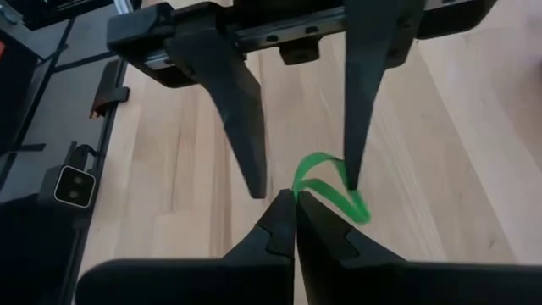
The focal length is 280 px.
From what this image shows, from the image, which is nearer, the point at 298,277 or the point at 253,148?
the point at 253,148

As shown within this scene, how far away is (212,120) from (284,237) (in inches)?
11.90

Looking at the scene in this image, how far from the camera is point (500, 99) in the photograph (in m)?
0.266

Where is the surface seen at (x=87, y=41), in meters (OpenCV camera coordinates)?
(-1.547, -0.942, 2.274)

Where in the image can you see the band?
(326,188)

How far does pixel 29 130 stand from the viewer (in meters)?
1.921

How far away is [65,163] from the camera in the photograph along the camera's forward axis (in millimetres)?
327

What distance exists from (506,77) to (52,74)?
9.187ft

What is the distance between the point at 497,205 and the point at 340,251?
24.1 centimetres

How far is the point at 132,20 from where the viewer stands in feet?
0.429

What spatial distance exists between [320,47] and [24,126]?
2400 mm

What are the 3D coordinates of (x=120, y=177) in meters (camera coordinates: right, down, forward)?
(-0.196, 0.030, 0.352)

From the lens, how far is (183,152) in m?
0.342

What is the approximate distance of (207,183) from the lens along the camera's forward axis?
31.3cm

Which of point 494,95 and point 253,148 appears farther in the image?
point 494,95

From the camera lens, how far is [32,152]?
1.798 m

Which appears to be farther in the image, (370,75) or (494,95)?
(494,95)

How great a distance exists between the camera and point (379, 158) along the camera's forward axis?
10.74 inches
